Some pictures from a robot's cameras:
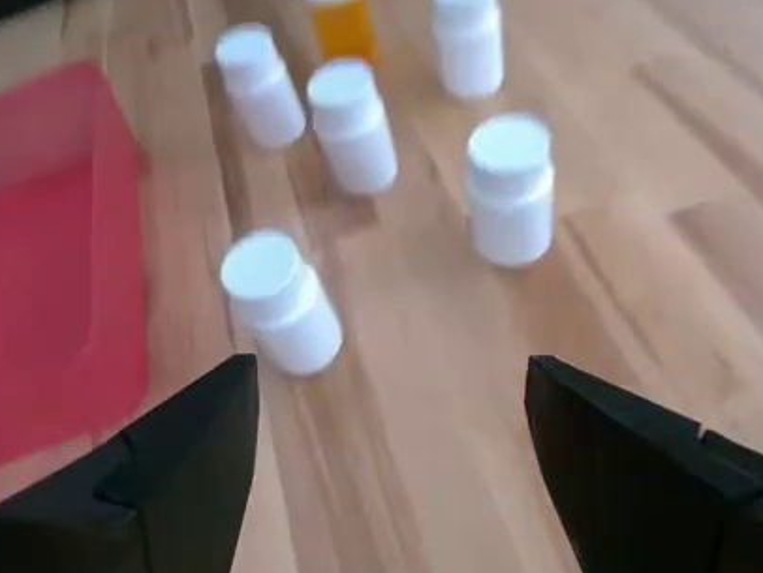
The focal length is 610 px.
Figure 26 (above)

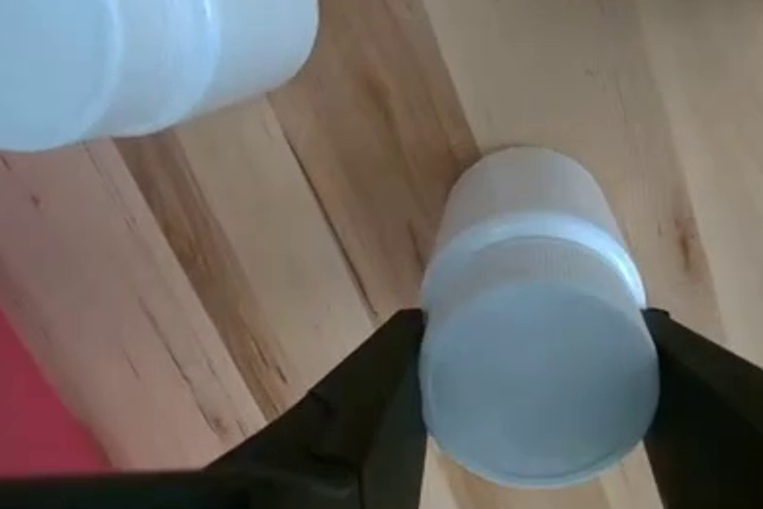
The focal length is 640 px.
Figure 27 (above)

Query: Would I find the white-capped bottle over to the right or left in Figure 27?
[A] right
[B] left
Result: A
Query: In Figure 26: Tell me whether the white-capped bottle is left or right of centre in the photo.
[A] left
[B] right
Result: A
